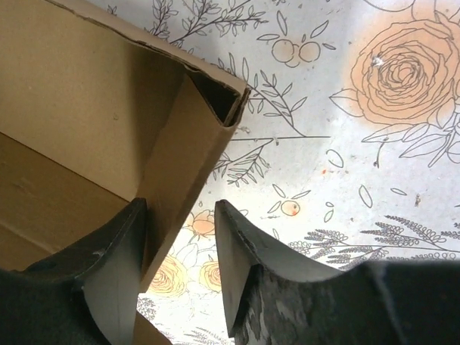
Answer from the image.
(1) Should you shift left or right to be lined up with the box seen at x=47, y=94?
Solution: Left, as far as I can tell.
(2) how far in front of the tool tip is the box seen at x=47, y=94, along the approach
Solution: 6 cm more.
